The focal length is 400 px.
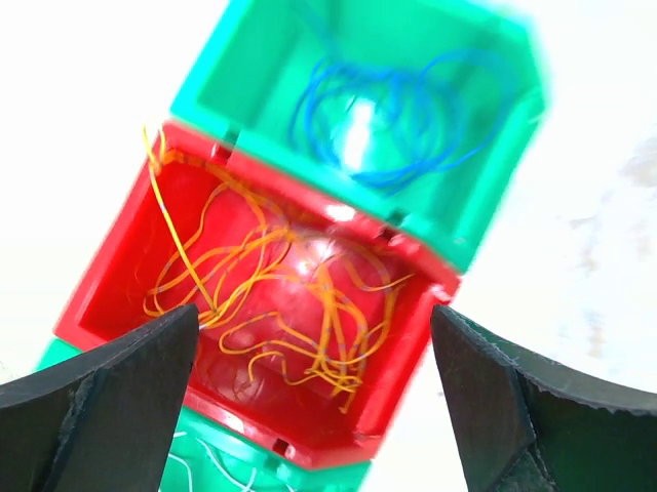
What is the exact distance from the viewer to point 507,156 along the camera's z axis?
22.5 cm

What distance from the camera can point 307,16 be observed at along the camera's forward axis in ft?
0.823

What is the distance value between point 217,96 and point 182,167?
0.042 metres

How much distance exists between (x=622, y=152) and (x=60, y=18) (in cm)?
39.9

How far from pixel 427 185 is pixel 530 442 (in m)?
0.210

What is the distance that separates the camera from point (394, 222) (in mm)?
192

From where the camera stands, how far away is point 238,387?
0.216 meters

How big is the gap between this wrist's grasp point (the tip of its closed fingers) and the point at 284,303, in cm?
11.9

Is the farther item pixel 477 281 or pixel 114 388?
pixel 477 281

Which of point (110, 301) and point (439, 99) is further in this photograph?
point (439, 99)

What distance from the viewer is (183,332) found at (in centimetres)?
13.2

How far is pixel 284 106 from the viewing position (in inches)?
10.56

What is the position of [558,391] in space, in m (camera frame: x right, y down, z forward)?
(0.042, 0.027, 0.075)

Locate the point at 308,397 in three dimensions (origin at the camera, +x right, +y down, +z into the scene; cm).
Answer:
(-1.6, 9.2, 24.8)

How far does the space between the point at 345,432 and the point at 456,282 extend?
105mm

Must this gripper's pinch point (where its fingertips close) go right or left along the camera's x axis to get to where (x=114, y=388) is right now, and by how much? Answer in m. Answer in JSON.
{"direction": "left", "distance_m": 0.042}

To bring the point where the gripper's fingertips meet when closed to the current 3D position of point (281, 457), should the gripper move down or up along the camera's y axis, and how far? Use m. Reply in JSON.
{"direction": "down", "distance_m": 0.074}

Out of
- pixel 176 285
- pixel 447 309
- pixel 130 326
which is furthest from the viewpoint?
pixel 176 285

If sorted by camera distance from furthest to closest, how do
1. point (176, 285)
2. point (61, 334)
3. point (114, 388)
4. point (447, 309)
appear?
point (176, 285)
point (61, 334)
point (447, 309)
point (114, 388)

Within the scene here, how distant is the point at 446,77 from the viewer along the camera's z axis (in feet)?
0.830

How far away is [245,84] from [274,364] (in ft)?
0.571

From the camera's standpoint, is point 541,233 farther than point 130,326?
Yes

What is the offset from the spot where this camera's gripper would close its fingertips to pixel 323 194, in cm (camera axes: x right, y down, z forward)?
(0.3, -5.1, 4.6)

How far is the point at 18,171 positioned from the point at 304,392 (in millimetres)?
248

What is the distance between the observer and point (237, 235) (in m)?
0.265

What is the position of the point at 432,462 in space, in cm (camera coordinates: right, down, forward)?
(6.5, 14.1, 26.2)

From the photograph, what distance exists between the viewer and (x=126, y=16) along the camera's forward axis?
277 millimetres
